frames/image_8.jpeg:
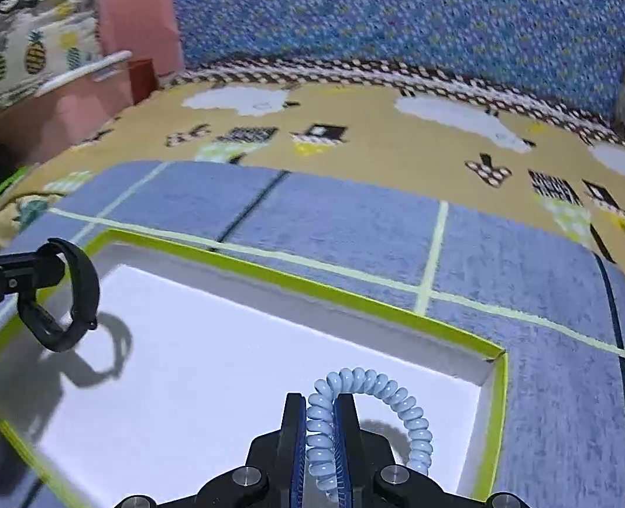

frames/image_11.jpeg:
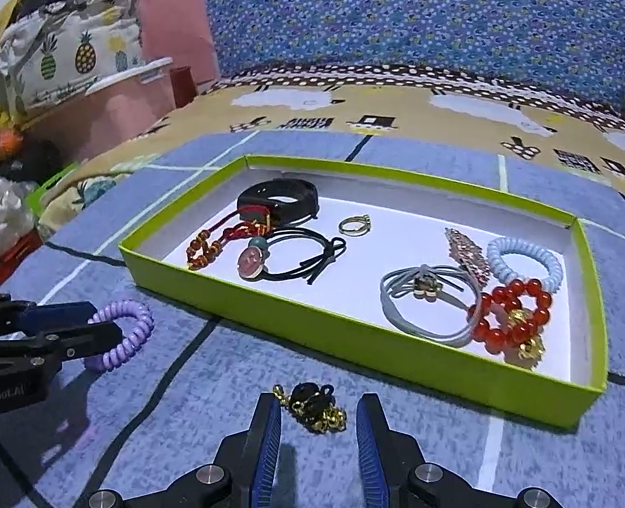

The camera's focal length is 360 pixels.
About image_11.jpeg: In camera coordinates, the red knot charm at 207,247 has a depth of 10 in.
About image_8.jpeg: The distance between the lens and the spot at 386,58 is 45 in.
